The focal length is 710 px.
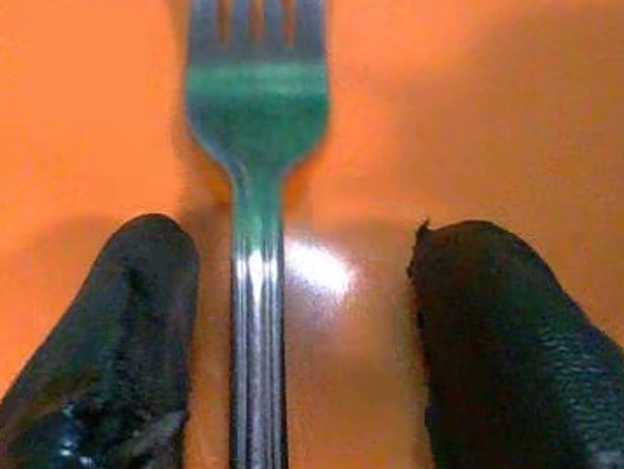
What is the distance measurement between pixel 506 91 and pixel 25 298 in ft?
0.28

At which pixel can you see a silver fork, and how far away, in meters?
[257, 98], 0.119 meters

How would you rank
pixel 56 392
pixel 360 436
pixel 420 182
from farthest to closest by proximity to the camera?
1. pixel 420 182
2. pixel 360 436
3. pixel 56 392

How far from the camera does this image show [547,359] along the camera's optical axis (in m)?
0.07

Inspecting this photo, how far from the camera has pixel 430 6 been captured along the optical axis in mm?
130

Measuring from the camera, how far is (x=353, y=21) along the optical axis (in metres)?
0.13

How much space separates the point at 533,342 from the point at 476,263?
17 millimetres

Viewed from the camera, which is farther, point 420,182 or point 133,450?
point 420,182

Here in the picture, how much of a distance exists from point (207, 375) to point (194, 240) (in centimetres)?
2.2

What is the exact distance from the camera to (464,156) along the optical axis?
0.12 m

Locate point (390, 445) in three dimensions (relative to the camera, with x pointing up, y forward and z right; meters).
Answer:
(-0.027, 0.092, 0.010)

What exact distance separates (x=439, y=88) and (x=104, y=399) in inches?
3.26

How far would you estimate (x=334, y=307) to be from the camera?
105 millimetres

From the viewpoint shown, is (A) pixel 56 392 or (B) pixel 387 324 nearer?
(A) pixel 56 392

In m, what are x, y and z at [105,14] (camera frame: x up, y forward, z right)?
(0.040, 0.124, -0.038)

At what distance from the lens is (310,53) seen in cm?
12.2

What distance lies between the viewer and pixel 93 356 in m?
0.07

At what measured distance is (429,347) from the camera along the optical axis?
0.10 m
